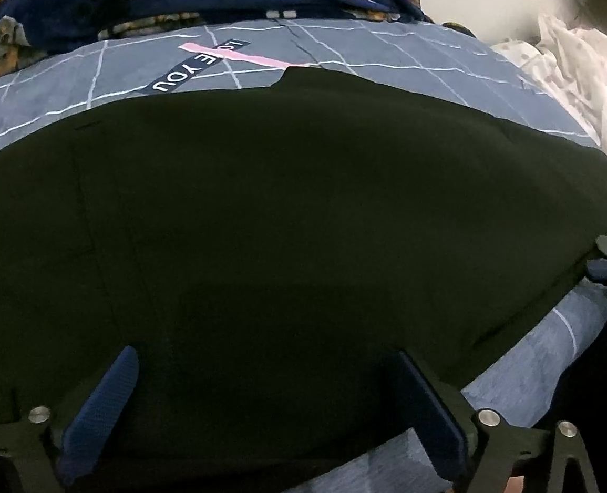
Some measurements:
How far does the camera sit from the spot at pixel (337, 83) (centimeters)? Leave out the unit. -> 22.3
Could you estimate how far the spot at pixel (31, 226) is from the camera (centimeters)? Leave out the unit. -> 9.8
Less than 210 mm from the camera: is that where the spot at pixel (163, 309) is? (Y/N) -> Y
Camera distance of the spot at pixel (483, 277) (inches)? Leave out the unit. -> 5.9
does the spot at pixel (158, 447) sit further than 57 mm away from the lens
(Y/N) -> Y
